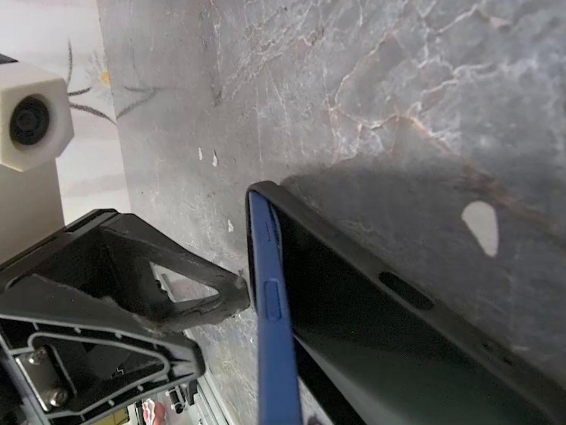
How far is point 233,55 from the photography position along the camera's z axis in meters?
0.205

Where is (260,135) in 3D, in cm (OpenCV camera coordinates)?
(-1.0, -3.4, 19.0)

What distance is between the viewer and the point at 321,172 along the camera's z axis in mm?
150

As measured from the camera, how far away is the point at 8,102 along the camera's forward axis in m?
0.141

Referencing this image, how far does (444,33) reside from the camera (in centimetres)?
9.5

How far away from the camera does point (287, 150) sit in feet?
0.557

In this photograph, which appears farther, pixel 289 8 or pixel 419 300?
pixel 289 8

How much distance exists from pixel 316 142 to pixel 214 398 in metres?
0.309

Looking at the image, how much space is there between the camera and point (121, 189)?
74.9cm

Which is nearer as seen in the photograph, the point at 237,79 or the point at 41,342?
the point at 41,342

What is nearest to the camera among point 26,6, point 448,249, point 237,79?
point 448,249

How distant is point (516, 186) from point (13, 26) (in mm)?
746

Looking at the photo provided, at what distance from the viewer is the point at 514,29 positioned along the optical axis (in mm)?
80

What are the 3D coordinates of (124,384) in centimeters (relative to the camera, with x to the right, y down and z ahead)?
(-6.5, 6.6, 16.1)

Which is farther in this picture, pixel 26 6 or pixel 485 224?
pixel 26 6

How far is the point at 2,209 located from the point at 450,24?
0.178 metres

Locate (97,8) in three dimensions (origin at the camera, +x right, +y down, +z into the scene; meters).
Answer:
(-0.300, -0.309, 0.662)

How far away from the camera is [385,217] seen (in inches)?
4.84

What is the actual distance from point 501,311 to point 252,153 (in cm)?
13.8

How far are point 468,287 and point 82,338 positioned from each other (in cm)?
13.6

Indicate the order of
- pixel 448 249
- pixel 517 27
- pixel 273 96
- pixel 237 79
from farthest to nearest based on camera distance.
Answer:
1. pixel 237 79
2. pixel 273 96
3. pixel 448 249
4. pixel 517 27

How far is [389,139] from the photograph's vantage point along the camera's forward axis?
116mm
